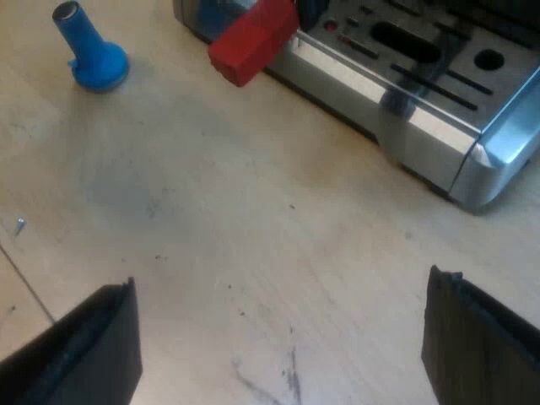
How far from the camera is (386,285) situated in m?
0.340

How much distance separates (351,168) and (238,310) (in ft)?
0.444

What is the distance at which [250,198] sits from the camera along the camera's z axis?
1.277 ft

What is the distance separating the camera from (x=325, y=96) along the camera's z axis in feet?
1.277

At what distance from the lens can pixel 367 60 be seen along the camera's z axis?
1.190 ft

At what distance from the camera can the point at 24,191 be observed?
42.4cm

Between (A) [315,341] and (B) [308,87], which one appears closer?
(A) [315,341]

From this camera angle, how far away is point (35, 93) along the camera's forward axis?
47.8 centimetres

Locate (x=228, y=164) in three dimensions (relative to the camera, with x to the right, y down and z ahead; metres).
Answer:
(-0.039, -0.037, 0.407)

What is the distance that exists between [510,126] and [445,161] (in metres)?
0.043

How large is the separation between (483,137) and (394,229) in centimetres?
8.5

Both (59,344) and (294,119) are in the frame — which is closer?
(59,344)

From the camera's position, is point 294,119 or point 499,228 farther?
point 294,119

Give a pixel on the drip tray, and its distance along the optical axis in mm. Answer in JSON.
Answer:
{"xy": [422, 93], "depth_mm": 340}

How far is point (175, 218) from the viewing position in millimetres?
390

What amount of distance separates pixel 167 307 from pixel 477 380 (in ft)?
0.952

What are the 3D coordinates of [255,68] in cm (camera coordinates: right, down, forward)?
(-1.1, -7.2, 26.1)

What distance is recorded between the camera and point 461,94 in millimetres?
334

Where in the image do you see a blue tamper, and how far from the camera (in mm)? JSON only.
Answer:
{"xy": [91, 52], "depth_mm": 442}
